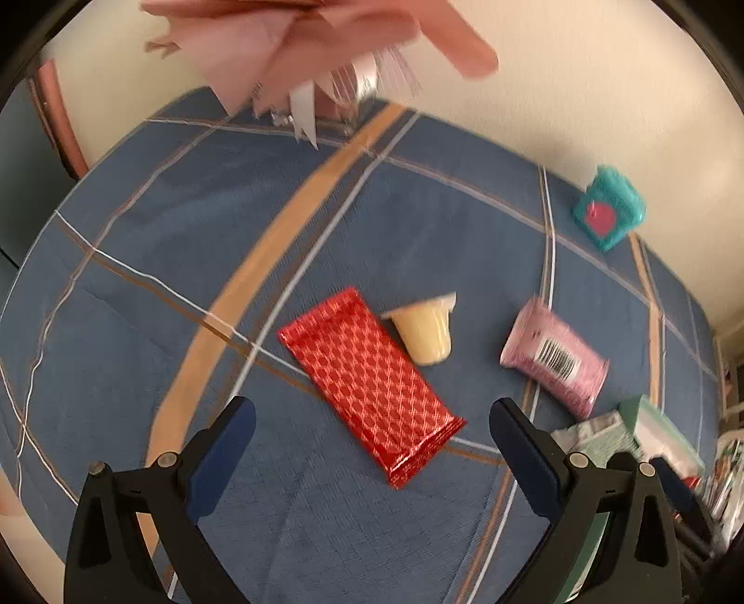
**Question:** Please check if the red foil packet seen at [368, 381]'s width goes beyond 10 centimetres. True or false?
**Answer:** false

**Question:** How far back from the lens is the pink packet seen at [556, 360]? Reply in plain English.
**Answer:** From where the picture was taken, the pink packet seen at [556, 360] is about 16.5 centimetres away.

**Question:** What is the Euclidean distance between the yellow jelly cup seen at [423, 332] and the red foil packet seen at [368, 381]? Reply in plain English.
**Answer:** The straight-line distance between the yellow jelly cup and the red foil packet seen at [368, 381] is 4.4 centimetres.

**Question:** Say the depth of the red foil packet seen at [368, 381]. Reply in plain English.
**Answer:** Measured from the camera, the red foil packet seen at [368, 381] is 16.8 centimetres away.

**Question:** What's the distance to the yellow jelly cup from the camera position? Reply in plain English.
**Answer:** Measured from the camera, the yellow jelly cup is 16.5 centimetres away.

